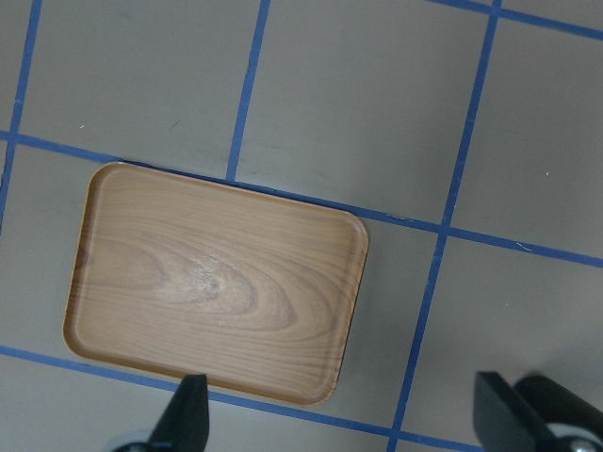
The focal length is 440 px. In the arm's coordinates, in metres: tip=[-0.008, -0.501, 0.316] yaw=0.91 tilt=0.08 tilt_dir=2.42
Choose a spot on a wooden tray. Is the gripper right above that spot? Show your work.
Wooden tray: at (227, 282)
Spot straight below the gripper: (316, 270)
Error right in the image ≈ -0.101 m
Error up in the image ≈ -0.012 m
Image right, in the arm's axes = (cos(yaw), sin(yaw)) = (cos(0.91), sin(0.91)) = (0.614, 0.790)
Image up, in the arm's axes = (-sin(yaw), cos(yaw)) = (-0.790, 0.614)
Move = error right × image right + error up × image up = -0.101 × (0.614, 0.790) + (-0.012) × (-0.790, 0.614) = (-0.053, -0.087) m
Goal = tip + move = (-0.008, -0.501) + (-0.053, -0.087) = (-0.061, -0.588) m
Distance to move = √((-0.053)² + (-0.087)²) = 0.102 m
Lined up (within 0.02 m)? 0.102 ≥ 0.02, so no
